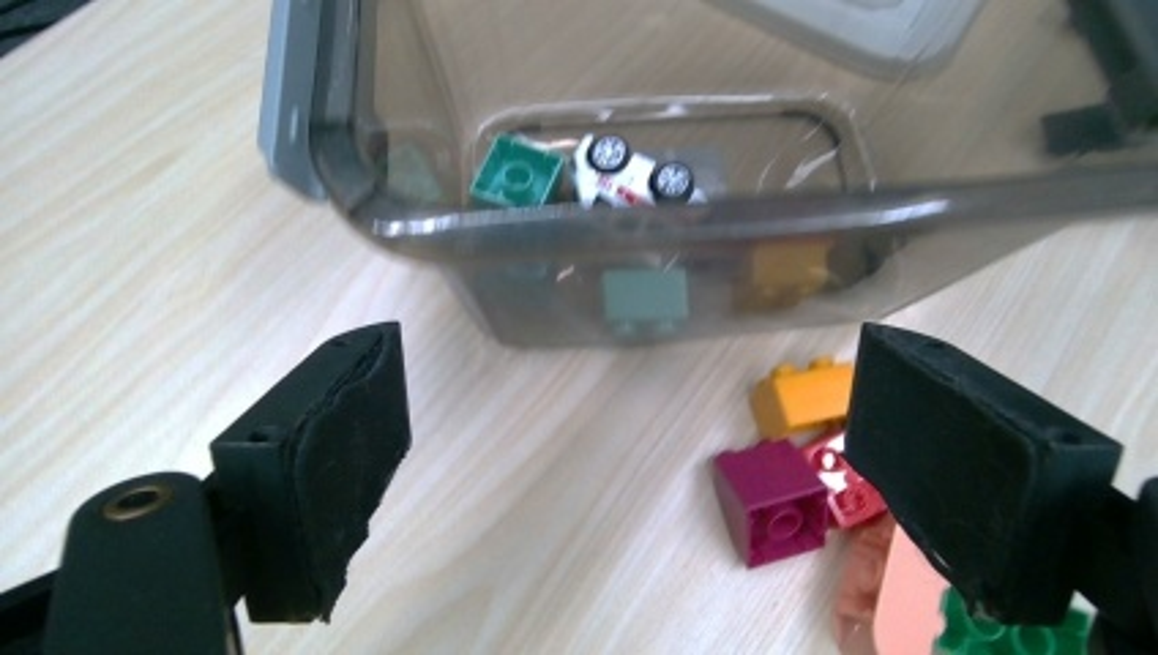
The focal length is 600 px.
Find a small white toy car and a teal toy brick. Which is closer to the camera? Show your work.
Small white toy car: pixel (621, 178), depth ≈ 23.2 cm
Teal toy brick: pixel (520, 173), depth ≈ 26.1 cm
Compare the depths: 23.2 < 26.1
Answer: small white toy car
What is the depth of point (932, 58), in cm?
30.6
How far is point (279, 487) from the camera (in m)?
0.064
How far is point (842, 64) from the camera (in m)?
0.315
